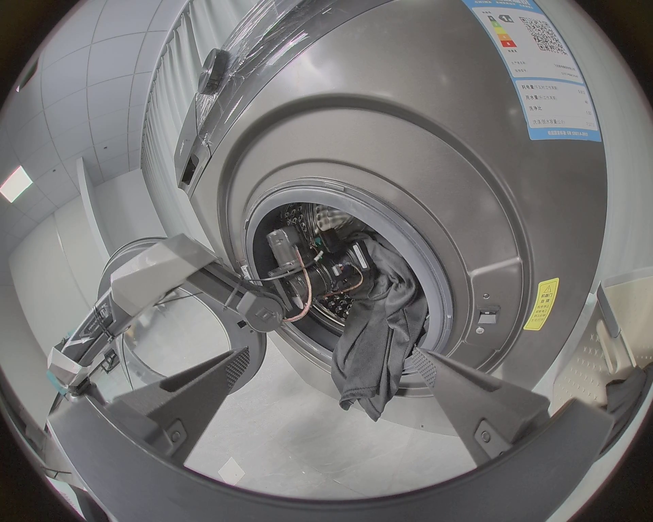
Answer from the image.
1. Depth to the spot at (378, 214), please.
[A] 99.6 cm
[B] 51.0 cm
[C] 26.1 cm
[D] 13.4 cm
D
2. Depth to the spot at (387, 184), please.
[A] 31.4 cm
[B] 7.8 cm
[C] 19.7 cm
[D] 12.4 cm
D
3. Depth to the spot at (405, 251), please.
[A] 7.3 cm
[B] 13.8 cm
B
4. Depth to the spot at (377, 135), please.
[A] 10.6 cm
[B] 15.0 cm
A
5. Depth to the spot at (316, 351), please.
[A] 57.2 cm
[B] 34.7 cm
B
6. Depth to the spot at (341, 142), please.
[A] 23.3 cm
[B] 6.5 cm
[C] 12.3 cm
C
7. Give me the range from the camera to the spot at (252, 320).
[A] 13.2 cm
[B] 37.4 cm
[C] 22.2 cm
C
